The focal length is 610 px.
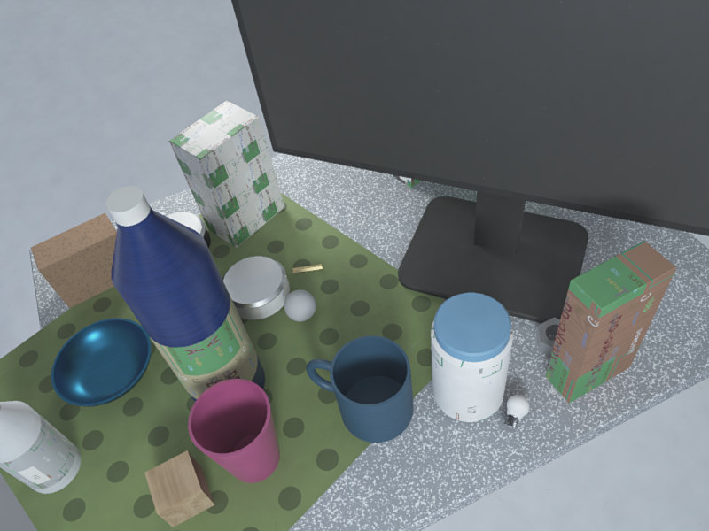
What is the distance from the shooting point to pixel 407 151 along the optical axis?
2.347 ft

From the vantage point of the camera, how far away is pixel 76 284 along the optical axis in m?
0.812

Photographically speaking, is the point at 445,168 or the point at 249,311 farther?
the point at 249,311

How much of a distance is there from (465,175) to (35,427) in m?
0.530

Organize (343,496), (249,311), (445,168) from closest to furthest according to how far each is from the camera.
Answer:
1. (343,496)
2. (445,168)
3. (249,311)

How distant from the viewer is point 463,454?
64.6 cm

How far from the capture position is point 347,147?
748mm

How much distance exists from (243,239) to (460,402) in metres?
0.402

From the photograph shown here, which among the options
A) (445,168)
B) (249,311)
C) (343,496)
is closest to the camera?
(343,496)

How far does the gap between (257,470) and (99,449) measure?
0.206 m

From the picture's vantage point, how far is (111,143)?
2504 mm

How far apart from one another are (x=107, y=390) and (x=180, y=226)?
309 mm

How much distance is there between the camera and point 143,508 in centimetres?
64.7

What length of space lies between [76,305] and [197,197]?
8.68 inches

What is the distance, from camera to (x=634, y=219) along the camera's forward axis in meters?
0.663

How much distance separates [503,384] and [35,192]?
2.256 m

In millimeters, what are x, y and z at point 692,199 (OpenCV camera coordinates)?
(340, -66, 615)

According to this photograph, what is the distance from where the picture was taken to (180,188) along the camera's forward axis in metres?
2.280

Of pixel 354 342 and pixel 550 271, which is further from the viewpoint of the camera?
pixel 550 271

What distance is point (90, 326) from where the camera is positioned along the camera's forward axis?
77.0cm

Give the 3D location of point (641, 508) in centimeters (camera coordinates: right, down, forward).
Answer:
(65.8, 55.8, 140.3)

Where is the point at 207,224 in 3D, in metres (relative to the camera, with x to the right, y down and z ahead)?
(-0.212, -0.060, 0.883)

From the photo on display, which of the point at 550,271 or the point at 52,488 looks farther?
the point at 550,271
